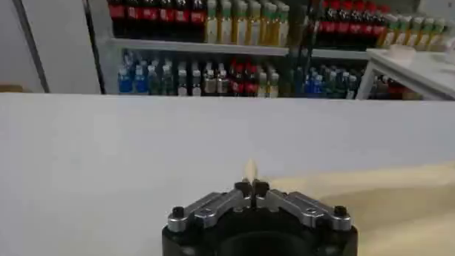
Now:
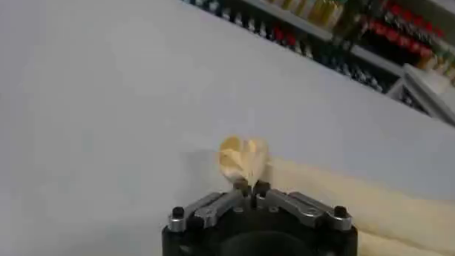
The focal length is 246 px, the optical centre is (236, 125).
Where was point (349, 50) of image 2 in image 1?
[309, 56]
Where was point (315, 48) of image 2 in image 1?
[278, 66]
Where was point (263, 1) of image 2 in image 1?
[211, 44]
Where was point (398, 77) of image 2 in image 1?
[366, 61]
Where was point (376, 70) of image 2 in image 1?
[343, 62]
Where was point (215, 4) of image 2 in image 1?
[168, 64]
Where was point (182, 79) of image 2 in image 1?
[138, 206]
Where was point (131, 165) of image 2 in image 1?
out of view
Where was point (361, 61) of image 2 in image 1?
[325, 60]
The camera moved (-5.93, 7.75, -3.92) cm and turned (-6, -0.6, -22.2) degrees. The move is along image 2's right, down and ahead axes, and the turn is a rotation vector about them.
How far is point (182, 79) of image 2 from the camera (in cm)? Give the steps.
Same point in image 1: (138, 206)
Lens distortion: small
Corrected for the turn = (138, 206) rotated by (6, 0.6, 22.2) degrees = (125, 138)
Disparity in y = 138 - 79 = 59 px
Pixels from centre = 138 - 125 = 13 px
Depth = (focal length · move down - pixels from centre · move ahead) / disparity = (246 · 7.75 - 13 · (-3.92)) / 59 = (1906.5 - (-50.96)) / 59 = 1957.46 / 59 = 33.2 cm
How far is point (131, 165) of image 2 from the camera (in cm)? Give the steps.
Same point in image 1: out of view, so can't triangulate
Estimated depth ≈ 20.6 cm
